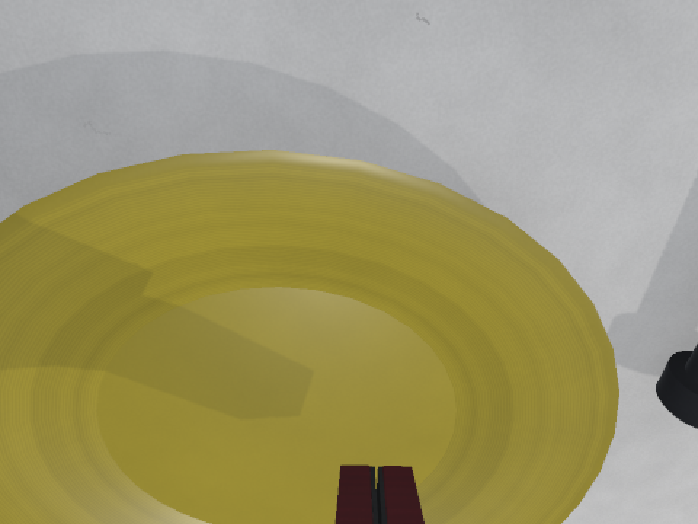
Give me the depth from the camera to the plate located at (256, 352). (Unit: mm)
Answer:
Approx. 151 mm.
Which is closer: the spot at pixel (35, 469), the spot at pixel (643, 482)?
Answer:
The spot at pixel (35, 469).
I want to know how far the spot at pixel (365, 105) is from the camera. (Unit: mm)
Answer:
Approx. 118 mm.
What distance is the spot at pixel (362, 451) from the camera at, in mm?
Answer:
Approx. 178 mm.
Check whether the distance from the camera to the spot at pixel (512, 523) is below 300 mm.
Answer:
Yes.
